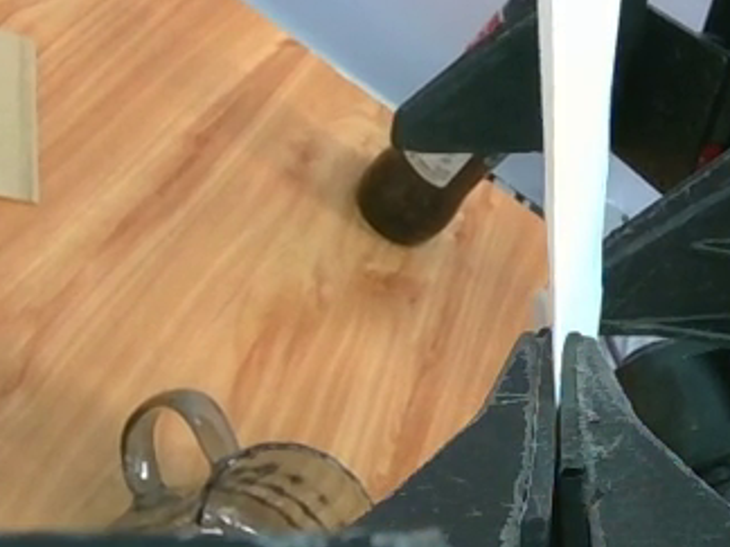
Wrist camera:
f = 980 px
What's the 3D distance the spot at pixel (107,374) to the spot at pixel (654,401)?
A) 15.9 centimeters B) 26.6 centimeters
B)

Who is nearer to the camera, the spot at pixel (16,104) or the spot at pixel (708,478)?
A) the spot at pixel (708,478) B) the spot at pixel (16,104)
A)

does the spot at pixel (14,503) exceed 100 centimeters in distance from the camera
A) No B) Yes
A)

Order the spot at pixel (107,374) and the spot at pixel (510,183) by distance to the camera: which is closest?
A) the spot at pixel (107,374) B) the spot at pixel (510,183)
A)

